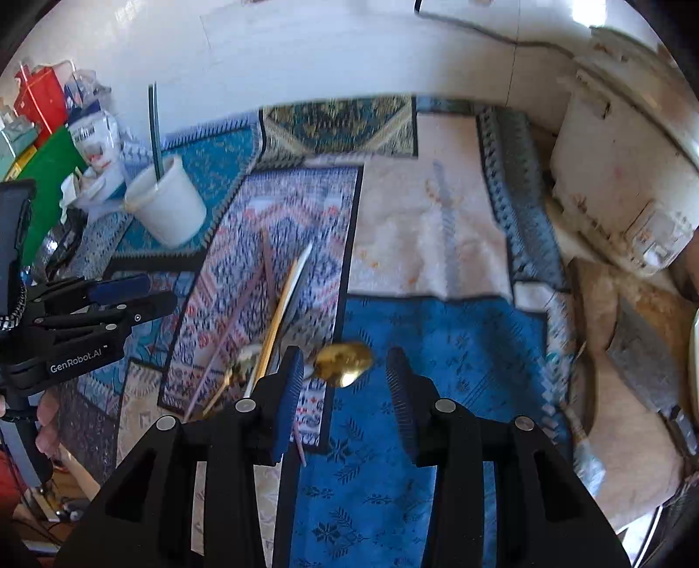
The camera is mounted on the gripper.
Q: Tell me the distance from the camera to the point at (x=481, y=126). (in centimeters) No need to be exact.
A: 30cm.
Q: Which one's nearer, the point at (x=490, y=353) or the point at (x=298, y=226)?
A: The point at (x=490, y=353).
Q: depth from camera for the point at (x=474, y=80)
(in centimeters) No need to be exact.
A: 26cm.
